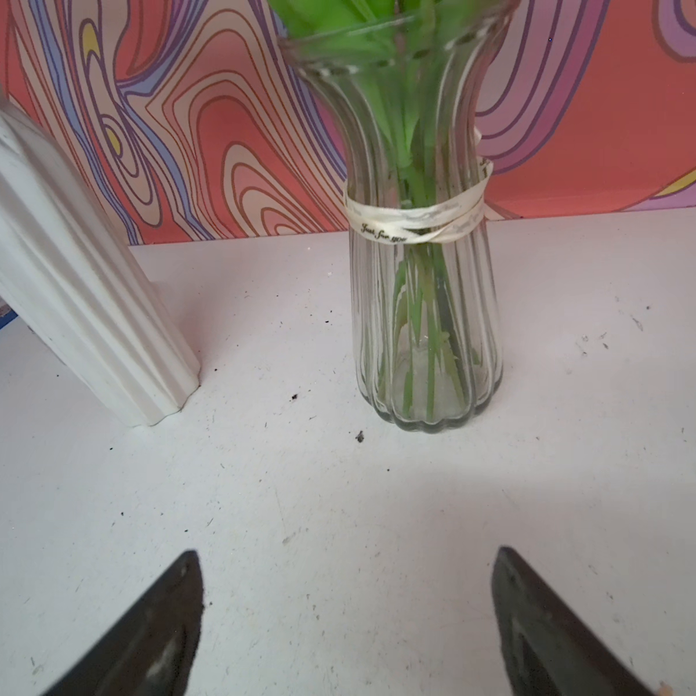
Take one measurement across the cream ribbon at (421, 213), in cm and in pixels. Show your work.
Real span ≈ 6.5 cm
Opposite edges: (351, 229), (483, 199)
Span in the image = √((483 − 351)² + (229 − 199)²) = 135 px
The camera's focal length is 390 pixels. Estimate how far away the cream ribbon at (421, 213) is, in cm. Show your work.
Depth = focal length × real span / span in the image = 390 × 6.5 / 135 = 18.8 cm
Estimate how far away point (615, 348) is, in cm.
28.9
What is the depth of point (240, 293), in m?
0.449
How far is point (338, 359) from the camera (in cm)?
34.3
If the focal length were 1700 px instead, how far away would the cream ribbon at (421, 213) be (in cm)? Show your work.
Depth = focal length × real span / span in the image = 1700 × 6.5 / 135 = 81.9 cm
